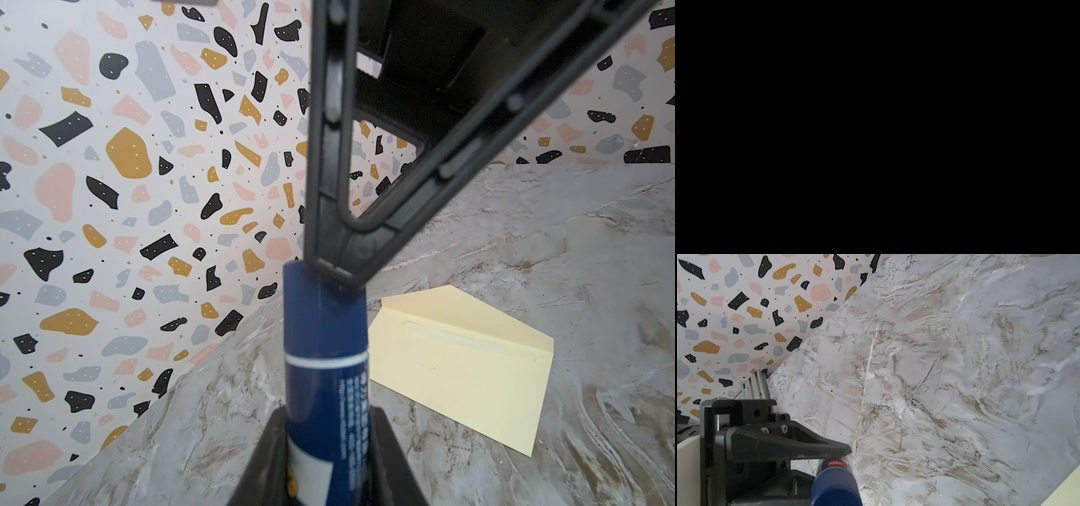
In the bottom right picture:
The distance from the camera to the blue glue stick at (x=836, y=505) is 95 mm.
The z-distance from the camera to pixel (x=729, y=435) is 125 mm.
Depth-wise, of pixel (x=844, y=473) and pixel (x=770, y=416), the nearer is pixel (x=844, y=473).
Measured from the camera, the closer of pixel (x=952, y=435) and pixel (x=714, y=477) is pixel (x=714, y=477).
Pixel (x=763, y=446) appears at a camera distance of 129 mm.
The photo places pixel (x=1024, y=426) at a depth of 322 mm.
